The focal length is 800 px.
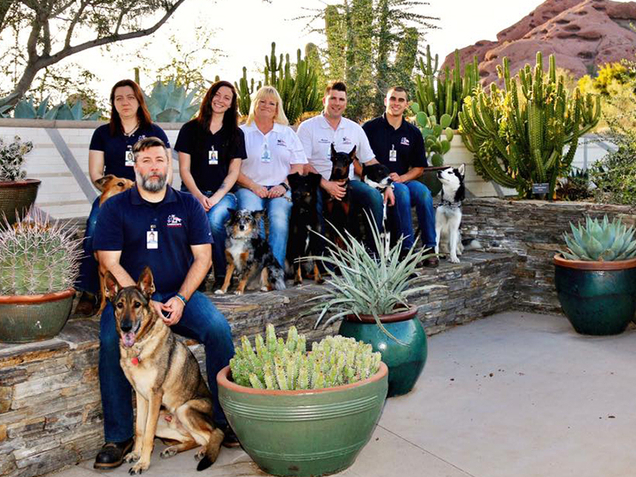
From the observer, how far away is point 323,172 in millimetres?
6893

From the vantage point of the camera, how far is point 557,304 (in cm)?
772

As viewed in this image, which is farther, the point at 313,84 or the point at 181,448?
the point at 313,84

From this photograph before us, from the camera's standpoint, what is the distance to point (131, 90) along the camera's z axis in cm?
551

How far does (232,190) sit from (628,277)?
3.37 m

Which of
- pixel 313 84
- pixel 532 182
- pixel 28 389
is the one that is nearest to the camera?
pixel 28 389

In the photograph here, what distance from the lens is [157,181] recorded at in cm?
425

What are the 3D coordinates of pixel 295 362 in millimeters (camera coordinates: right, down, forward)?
(-105, 584, 3755)

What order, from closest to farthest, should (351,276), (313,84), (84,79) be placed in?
(351,276)
(313,84)
(84,79)

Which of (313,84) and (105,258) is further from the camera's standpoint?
(313,84)

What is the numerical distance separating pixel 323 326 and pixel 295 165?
1394 mm

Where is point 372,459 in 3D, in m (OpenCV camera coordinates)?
(0.29, 1.16, 4.16)

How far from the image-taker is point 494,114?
916cm

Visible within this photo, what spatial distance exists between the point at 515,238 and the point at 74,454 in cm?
519

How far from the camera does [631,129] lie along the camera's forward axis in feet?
27.7

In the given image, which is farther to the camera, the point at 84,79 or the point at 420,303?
the point at 84,79

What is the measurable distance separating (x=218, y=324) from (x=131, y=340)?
1.90 feet

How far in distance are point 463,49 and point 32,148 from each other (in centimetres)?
4070

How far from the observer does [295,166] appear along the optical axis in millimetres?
6483

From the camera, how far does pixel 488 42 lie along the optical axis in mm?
43281

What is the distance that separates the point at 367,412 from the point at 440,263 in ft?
12.3

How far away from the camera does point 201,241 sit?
435 centimetres

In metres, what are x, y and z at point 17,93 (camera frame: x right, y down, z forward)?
(-2.61, -1.26, 6.97)
